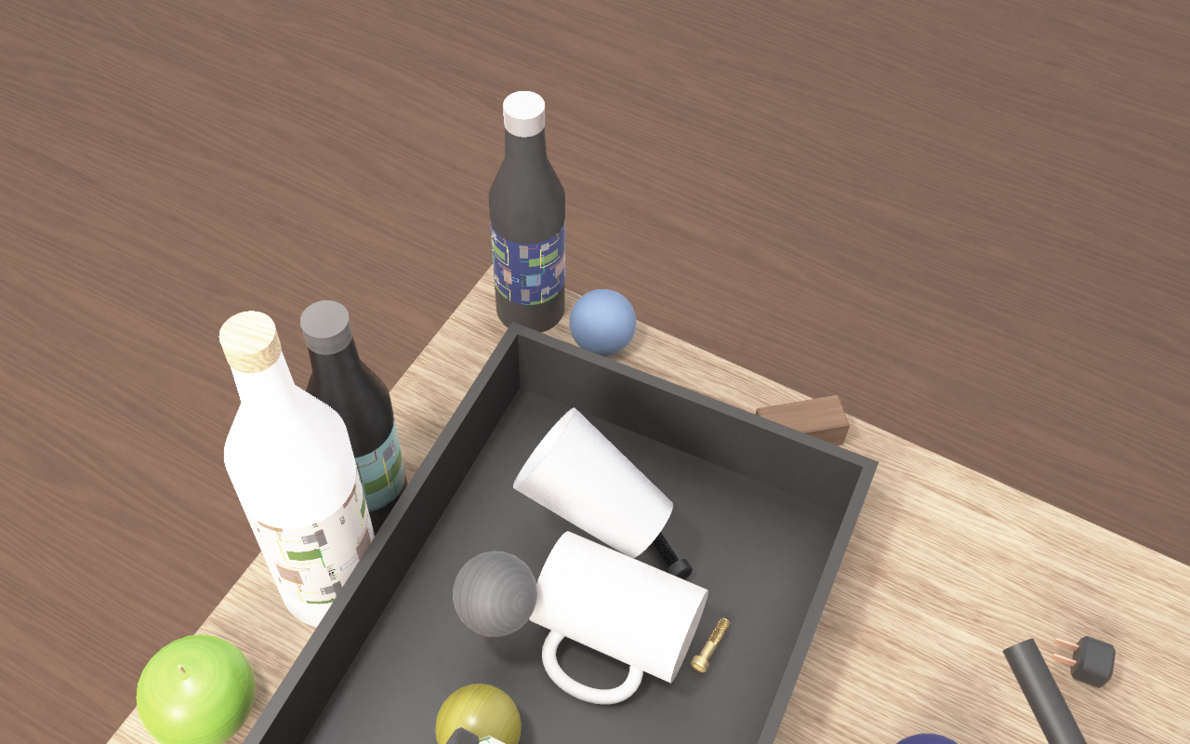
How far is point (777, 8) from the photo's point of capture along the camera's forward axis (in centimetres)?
278.6

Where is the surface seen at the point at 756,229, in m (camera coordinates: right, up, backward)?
(0.319, 0.282, -2.381)

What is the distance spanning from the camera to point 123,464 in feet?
6.67

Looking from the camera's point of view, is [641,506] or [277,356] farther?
[641,506]

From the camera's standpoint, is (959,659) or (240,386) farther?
(959,659)

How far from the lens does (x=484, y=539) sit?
0.92 meters

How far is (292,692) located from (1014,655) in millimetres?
474

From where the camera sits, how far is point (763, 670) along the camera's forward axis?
861mm

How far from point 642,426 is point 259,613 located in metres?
0.32

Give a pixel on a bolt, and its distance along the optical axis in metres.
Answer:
(710,646), 0.860 metres

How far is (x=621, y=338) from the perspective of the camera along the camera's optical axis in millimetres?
991

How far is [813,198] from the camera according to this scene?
2.43 meters

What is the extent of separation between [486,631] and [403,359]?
142.2cm

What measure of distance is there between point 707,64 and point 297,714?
2.13m

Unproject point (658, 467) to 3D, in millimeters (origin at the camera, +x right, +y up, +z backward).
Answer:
(51, -76, -958)

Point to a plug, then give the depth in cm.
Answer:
(1089, 660), 84.7 cm

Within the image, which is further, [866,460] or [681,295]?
[681,295]

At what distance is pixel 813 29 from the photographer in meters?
2.75

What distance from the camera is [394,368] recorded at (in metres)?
2.16
